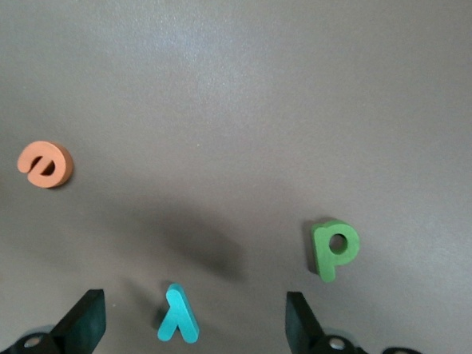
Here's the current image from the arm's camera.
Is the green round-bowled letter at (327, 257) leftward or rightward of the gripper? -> Should be right.
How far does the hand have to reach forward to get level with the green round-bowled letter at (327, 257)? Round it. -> Still 1 centimeter.
